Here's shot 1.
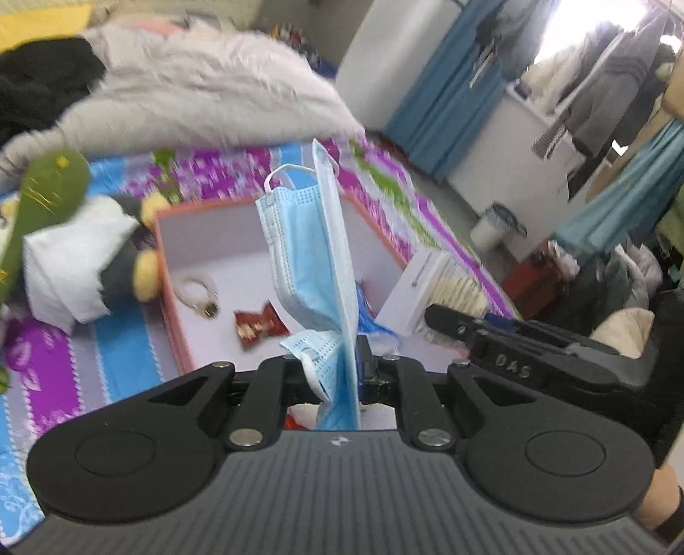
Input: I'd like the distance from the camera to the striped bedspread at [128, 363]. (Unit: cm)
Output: 31 centimetres.
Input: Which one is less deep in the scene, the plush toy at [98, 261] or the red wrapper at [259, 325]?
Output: The plush toy.
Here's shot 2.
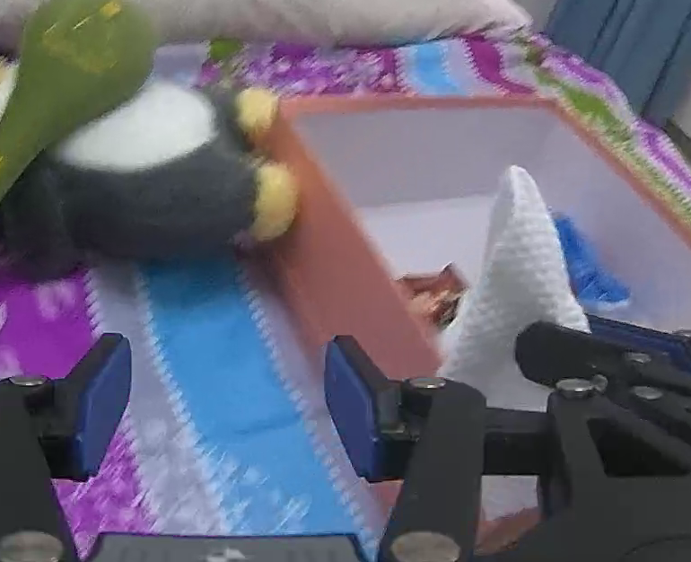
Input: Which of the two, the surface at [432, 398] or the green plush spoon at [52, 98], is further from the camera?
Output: The green plush spoon at [52, 98].
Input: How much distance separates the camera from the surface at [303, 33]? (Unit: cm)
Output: 75 centimetres.
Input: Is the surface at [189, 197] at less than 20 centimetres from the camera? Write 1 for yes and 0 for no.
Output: 0
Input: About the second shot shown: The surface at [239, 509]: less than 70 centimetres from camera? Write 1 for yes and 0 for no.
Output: 1
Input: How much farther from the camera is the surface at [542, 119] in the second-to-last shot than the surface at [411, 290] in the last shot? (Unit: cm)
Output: 108 centimetres.
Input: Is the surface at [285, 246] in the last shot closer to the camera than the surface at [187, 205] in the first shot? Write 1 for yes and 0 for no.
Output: 0
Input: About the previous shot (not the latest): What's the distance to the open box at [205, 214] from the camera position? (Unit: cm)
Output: 38 centimetres.
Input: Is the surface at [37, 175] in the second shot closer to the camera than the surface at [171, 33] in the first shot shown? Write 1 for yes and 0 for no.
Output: 1
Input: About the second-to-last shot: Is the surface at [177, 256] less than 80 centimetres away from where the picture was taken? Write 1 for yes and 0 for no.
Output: 1
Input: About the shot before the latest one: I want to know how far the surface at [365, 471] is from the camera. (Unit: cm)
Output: 5 centimetres.
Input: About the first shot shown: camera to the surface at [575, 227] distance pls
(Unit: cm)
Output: 93 centimetres.
